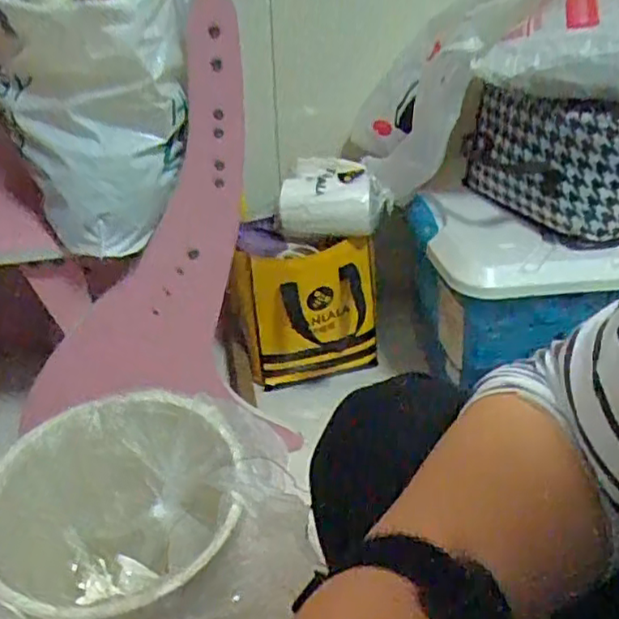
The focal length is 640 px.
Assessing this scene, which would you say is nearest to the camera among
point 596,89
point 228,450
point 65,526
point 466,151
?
point 228,450

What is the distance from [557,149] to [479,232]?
147 millimetres

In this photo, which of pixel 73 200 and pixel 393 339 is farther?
pixel 393 339

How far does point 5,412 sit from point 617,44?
1.014 meters

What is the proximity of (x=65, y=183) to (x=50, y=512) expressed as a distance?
1.156 feet

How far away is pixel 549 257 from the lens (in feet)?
2.789

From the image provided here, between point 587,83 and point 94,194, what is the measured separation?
594 millimetres

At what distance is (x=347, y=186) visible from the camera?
94.3 cm

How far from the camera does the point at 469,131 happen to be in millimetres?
920

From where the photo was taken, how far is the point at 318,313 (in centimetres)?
104.4

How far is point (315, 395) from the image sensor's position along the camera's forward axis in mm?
1148

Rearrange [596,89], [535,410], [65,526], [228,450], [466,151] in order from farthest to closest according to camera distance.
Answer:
[466,151]
[596,89]
[65,526]
[228,450]
[535,410]

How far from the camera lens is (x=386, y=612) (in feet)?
0.768

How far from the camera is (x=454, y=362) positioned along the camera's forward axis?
99.7cm

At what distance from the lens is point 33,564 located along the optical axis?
0.696 metres

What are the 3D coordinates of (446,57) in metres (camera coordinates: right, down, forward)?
(0.162, -0.297, 0.758)

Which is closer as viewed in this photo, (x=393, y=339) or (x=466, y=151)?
(x=466, y=151)

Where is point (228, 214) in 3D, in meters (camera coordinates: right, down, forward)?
(-0.098, -0.115, 0.779)

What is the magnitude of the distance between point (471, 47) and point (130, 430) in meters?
0.587

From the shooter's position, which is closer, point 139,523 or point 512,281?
point 139,523

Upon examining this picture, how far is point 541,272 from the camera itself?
0.843 m

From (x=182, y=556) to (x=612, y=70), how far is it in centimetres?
73.0

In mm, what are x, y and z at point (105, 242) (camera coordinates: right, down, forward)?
(-222, -73, 702)
